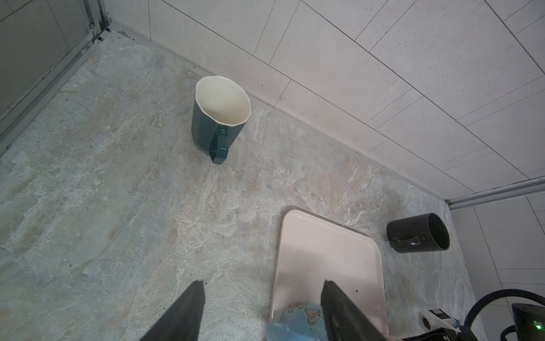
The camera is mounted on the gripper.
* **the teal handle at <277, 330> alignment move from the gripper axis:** Right: 2.1cm, down: 19.3cm
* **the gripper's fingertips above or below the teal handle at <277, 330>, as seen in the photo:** Above
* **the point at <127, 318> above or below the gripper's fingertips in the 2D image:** Below
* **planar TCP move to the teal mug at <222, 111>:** Left: 7.0cm, up: 3.9cm
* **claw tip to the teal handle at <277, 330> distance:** 21.1cm
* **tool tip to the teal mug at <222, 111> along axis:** 29.9cm
